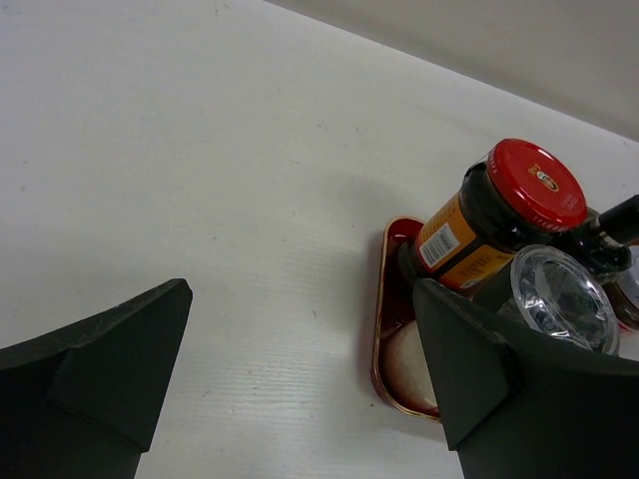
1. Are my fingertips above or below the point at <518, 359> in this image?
above
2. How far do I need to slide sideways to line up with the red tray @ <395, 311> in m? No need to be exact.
0.07 m right
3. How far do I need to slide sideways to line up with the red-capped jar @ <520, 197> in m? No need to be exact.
0.12 m right
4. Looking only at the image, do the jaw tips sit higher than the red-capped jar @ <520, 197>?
no
